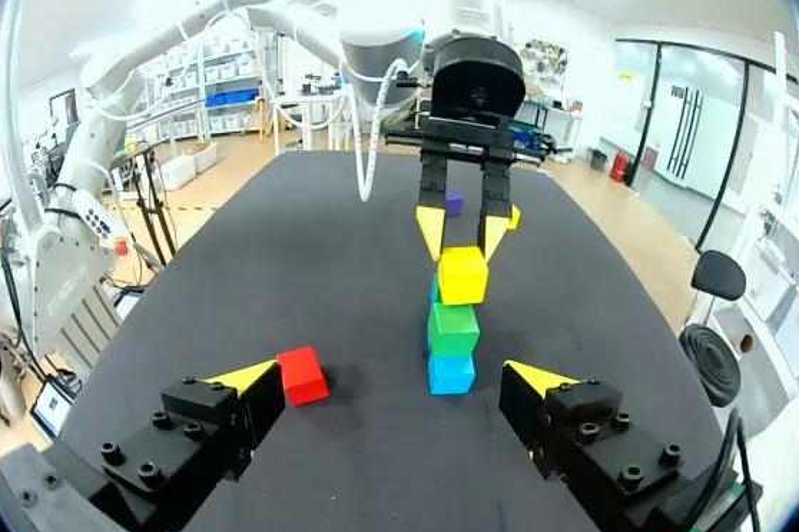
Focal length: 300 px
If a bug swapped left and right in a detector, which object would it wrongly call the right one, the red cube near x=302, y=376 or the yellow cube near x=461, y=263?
the red cube
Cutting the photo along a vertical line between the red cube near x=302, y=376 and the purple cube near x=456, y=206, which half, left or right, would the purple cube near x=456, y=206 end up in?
right
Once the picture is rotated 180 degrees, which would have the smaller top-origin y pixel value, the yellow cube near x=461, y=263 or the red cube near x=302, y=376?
the red cube
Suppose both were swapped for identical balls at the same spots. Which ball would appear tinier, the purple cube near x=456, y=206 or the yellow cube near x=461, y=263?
the purple cube
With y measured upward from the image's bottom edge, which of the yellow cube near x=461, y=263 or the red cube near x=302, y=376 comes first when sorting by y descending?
the yellow cube
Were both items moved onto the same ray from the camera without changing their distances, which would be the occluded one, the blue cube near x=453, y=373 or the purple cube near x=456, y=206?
the purple cube
